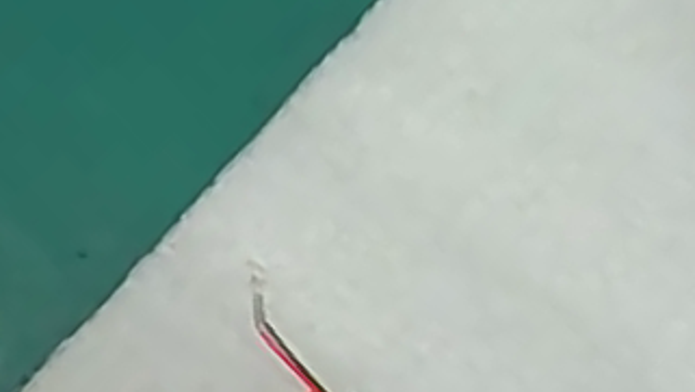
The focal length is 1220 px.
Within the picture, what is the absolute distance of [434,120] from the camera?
23.8 cm

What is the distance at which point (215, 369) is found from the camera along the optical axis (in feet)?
0.719

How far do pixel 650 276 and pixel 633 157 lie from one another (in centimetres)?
2.4

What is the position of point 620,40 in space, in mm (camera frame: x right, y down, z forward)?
(54, -31, 245)

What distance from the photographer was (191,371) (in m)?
0.219

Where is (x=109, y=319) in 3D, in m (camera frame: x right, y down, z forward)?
(-0.044, 0.023, 0.223)

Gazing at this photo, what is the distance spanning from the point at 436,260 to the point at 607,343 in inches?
1.36

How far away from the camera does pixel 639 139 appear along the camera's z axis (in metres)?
0.238

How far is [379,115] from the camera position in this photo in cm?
23.8

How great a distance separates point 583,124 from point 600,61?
0.014m

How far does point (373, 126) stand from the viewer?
0.778 ft

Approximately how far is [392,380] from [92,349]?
0.056 metres

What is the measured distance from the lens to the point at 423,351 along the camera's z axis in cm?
22.2

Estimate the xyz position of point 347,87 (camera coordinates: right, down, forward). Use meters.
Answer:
(0.000, -0.021, 0.240)

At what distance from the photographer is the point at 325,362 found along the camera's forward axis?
21.8 cm

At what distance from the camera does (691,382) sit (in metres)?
0.222

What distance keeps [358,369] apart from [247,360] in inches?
0.79

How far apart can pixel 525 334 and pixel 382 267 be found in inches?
1.14
